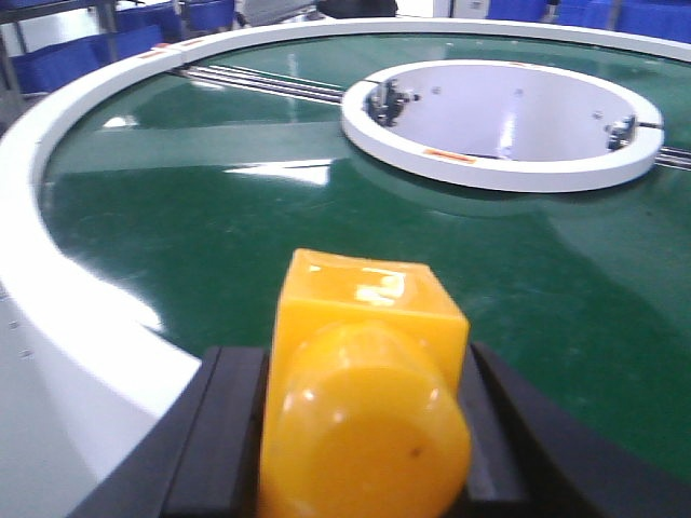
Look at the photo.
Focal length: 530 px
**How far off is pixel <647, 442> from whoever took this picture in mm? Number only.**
427

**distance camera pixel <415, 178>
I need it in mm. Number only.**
830

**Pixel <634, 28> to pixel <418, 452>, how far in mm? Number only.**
2736

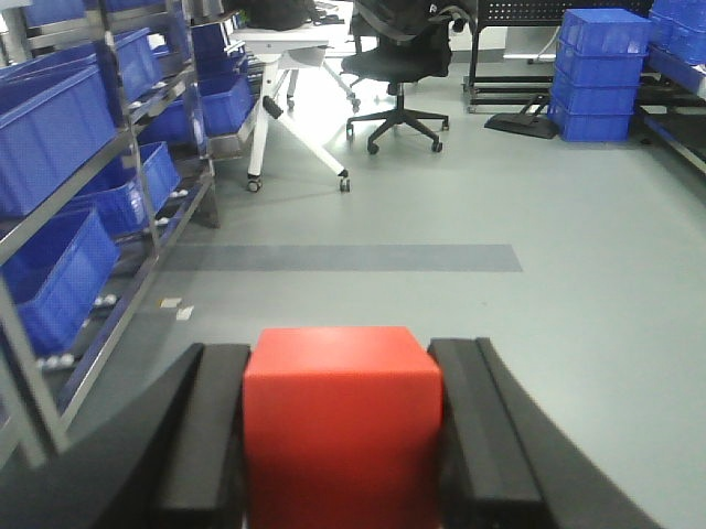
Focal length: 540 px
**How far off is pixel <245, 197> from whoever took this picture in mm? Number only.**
2560

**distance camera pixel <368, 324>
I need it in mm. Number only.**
1739

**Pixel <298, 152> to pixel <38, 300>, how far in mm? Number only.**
1963

